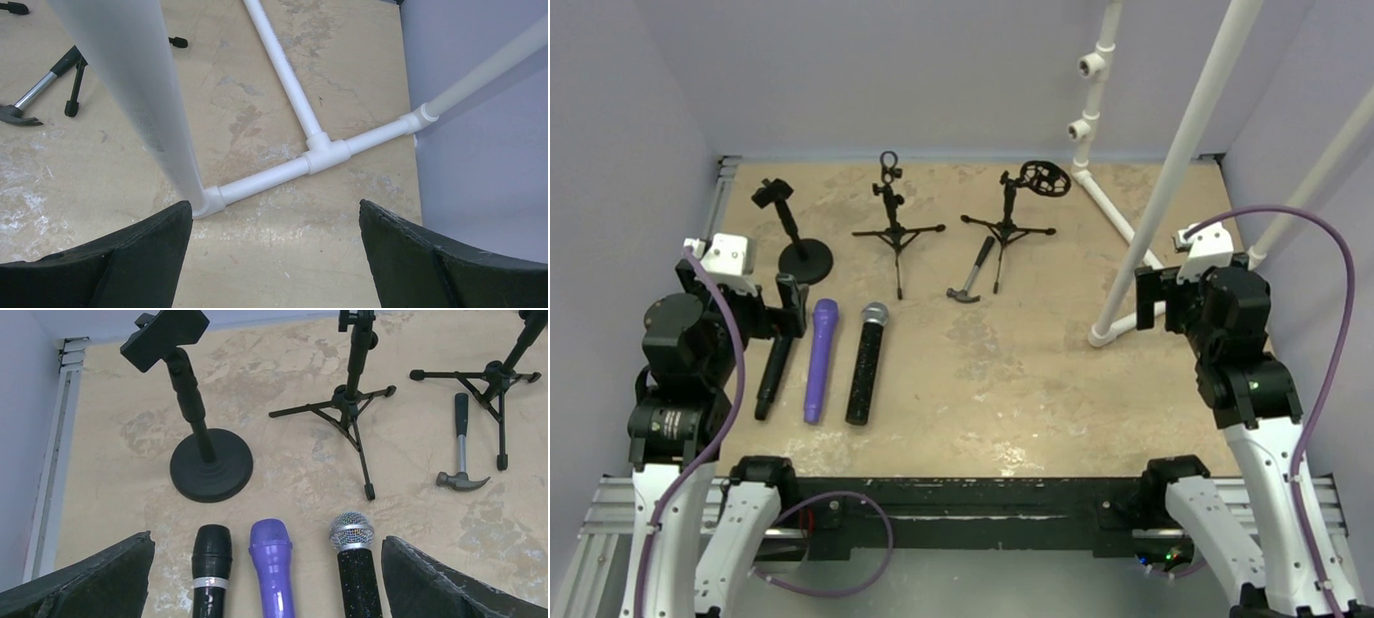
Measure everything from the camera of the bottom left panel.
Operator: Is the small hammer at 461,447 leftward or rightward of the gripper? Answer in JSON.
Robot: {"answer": "right"}
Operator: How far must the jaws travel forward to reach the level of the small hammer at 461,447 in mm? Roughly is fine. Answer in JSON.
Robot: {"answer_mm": 289}
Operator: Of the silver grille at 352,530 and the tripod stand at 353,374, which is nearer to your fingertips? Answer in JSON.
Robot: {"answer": "silver grille"}
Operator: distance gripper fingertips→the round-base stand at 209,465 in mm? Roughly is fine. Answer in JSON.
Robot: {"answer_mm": 353}
